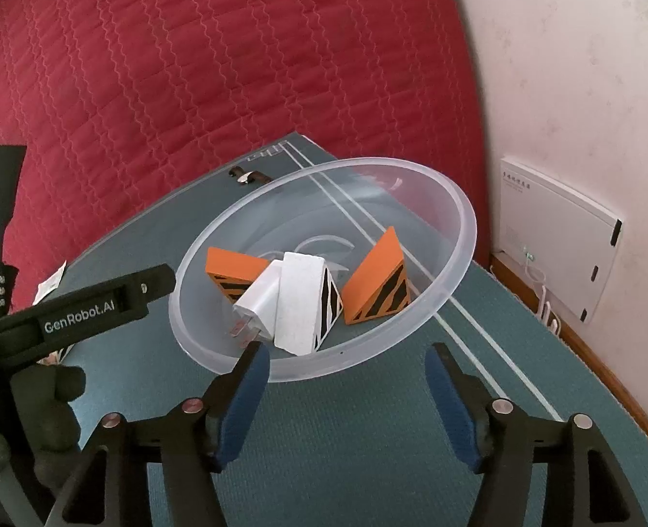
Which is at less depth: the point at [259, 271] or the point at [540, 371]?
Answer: The point at [540, 371] is the nearer one.
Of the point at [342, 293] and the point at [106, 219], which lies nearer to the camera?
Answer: The point at [342, 293] is closer.
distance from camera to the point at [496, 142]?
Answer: The point at [496, 142] sits about 0.693 m away.
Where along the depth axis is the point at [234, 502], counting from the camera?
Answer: It's 0.111 m away.
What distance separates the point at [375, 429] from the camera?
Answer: 0.125 m.
